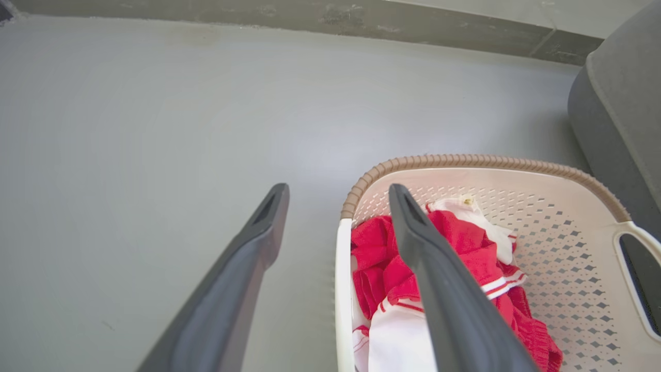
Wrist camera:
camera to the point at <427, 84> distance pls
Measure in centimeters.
About 45.5 cm.
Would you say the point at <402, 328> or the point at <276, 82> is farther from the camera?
The point at <276, 82>.
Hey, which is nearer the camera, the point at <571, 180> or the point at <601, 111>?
The point at <571, 180>.
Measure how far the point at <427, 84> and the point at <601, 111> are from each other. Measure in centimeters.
About 25.0 cm.
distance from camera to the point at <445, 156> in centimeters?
About 23.4 cm.
